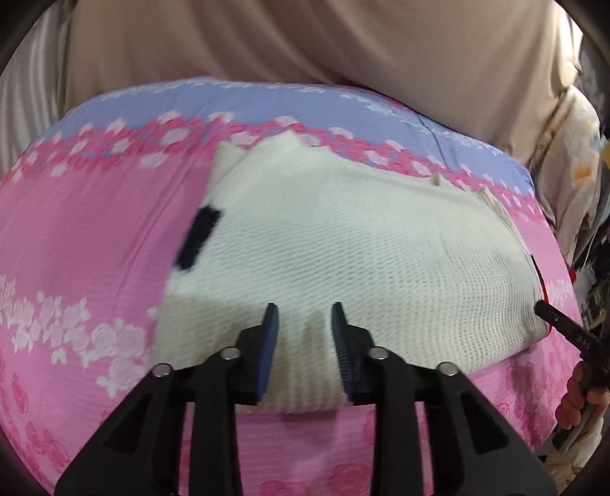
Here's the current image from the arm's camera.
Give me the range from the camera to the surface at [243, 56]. Depth: 16.7 inches.
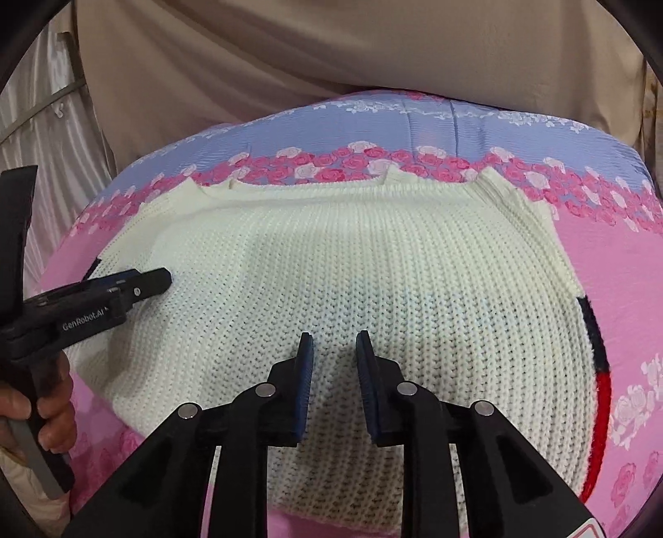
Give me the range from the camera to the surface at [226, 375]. Depth: 4.8 inches.
